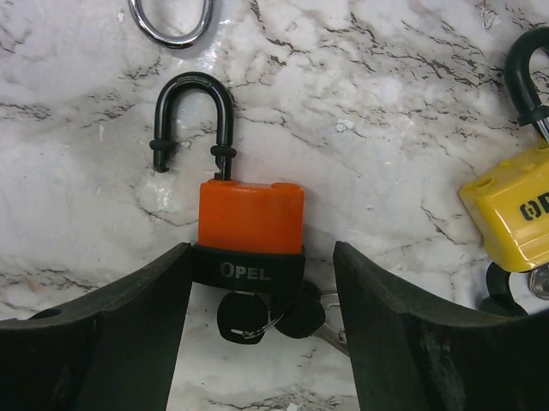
Q: Tell me the distance from the camera to the spot at <279, 60>. In centimetres, please. Format: JSON
A: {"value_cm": 13.5}
Q: what depth is the spot at <362, 231> at
In centimetres, please. Format: JSON
A: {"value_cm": 15.2}
Q: Distance of the spot at <301, 260> from camera < 6.6 cm? Format: JSON
A: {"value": false}
Q: How far from the spot at <248, 126> is the spot at <362, 231>? In centimetres, please. Format: JSON
A: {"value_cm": 6.9}
Q: What's the depth to the spot at <499, 193>? In centimetres, please. Format: JSON
A: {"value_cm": 12.5}
